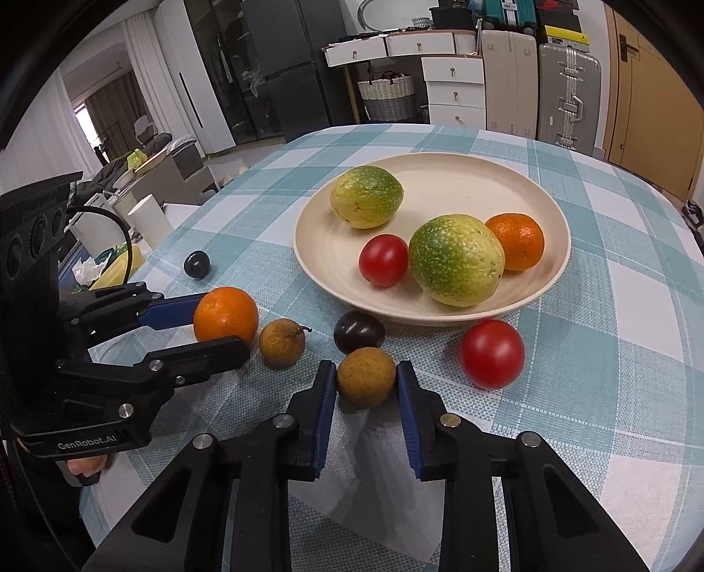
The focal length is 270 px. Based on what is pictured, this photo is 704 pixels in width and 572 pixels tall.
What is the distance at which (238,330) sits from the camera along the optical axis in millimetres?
134

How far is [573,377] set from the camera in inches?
4.54

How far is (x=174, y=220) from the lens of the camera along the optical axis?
0.612 metres

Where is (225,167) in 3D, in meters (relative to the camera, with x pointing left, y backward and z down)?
(1.408, -2.217, -1.384)

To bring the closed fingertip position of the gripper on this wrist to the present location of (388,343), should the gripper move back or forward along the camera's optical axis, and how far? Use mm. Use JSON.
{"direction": "forward", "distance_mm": 25}

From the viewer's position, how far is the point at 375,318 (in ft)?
0.476

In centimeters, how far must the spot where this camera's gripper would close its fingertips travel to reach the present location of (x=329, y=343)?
4.1

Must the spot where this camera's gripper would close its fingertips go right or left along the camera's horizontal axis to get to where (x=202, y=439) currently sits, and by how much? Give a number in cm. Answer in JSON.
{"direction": "left", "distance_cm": 5.0}

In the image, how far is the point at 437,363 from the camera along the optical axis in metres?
0.141

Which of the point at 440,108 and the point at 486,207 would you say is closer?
the point at 486,207

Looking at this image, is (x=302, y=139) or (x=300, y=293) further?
(x=302, y=139)

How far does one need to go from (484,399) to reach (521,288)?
0.076 metres

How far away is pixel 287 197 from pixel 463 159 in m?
0.212

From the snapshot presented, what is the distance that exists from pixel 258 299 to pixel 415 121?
195.3cm

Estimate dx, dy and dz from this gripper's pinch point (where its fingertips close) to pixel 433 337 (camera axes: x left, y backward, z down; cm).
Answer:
(-3.8, -2.2, -1.8)

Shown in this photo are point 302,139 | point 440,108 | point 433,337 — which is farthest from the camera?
point 440,108

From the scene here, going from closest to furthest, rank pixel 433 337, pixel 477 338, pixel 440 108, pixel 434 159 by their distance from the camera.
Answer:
pixel 477 338
pixel 433 337
pixel 434 159
pixel 440 108

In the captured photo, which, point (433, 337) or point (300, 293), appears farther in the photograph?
point (300, 293)

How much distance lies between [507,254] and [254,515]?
16.9 cm

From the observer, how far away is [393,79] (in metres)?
1.288

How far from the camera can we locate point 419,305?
16.3cm

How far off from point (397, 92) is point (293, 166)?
1.568 m

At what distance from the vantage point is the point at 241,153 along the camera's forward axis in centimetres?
240.5

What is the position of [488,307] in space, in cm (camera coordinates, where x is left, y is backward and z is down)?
(-7.3, -14.8, 0.2)

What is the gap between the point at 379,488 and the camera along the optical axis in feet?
0.348

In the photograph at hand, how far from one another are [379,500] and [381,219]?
0.605 ft

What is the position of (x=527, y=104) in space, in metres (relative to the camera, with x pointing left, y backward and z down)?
(-0.937, -1.017, -1.149)
